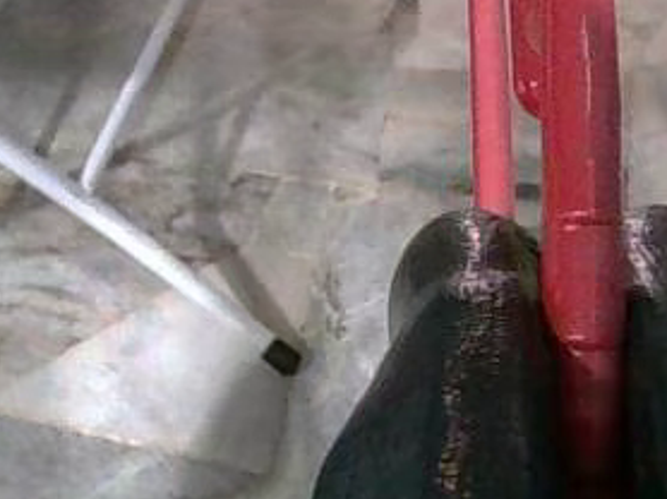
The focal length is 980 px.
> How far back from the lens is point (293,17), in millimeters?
Looks like 1138 millimeters.
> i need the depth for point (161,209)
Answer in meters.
1.041 meters from the camera.
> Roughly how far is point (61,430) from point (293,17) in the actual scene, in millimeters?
Somewhere around 515 millimeters.
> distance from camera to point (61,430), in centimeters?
About 94.8 centimeters from the camera.
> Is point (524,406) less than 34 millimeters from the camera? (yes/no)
No.
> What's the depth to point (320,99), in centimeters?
I'd estimate 106.5 centimeters.
